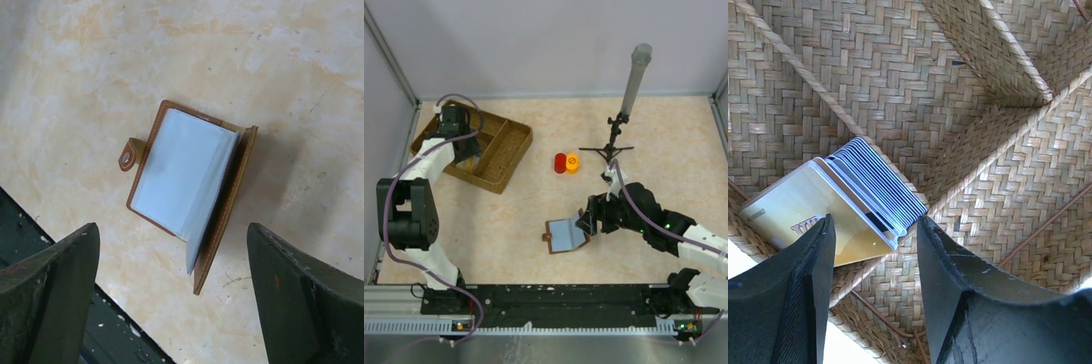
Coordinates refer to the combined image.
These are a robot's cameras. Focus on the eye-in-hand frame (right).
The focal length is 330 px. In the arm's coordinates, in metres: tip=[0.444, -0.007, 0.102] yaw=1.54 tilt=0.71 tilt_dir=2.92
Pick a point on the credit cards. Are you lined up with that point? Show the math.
Credit cards: pixel (844, 205)
Where the gripper would land if lowered straight down: (872, 220)
Offset right in the picture ≈ -0.013 m
Offset up in the picture ≈ 0.008 m
Picture right, in the arm's axes = (cos(yaw), sin(yaw)) = (cos(1.54), sin(1.54)) = (0.031, 1.000)
Picture up, in the arm's axes = (-sin(yaw), cos(yaw)) = (-1.000, 0.031)
Move = offset right * picture right + offset up * picture up = -0.013 * (0.031, 1.000) + 0.008 * (-1.000, 0.031) = (-0.008, -0.013) m
Target = tip + move = (0.444, -0.007) + (-0.008, -0.013) = (0.436, -0.020) m
Distance to move = sqrt((-0.008)^2 + (-0.013)^2) = 0.015 m
Lined up (within 0.02 m)? 0.015 < 0.02, so yes
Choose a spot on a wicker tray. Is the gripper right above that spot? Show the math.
Wicker tray: pixel (973, 83)
Where the gripper would land if lowered straight down: (872, 220)
Offset right in the picture ≈ 0.079 m
Offset up in the picture ≈ 0.072 m
Picture right, in the arm's axes = (cos(yaw), sin(yaw)) = (cos(1.54), sin(1.54)) = (0.031, 1.000)
Picture up, in the arm's axes = (-sin(yaw), cos(yaw)) = (-1.000, 0.031)
Move = offset right * picture right + offset up * picture up = 0.079 * (0.031, 1.000) + 0.072 * (-1.000, 0.031) = (-0.070, 0.081) m
Target = tip + move = (0.444, -0.007) + (-0.070, 0.081) = (0.374, 0.074) m
Distance to move = sqrt((-0.070)^2 + 0.081^2) = 0.107 m
Lined up (within 0.02 m)? 0.107 >= 0.02, so no
